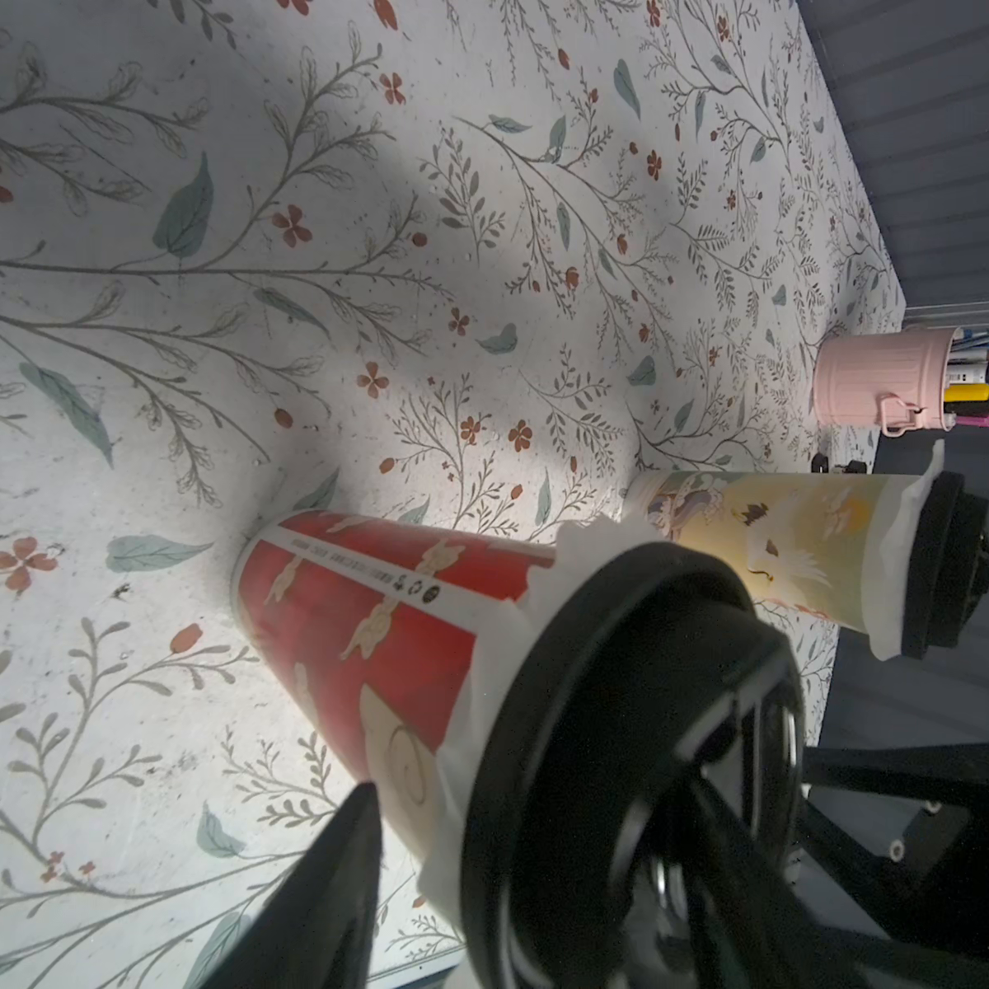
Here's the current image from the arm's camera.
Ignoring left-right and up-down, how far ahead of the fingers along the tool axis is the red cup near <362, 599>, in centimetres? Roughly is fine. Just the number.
5
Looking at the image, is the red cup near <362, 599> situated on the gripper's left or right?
left
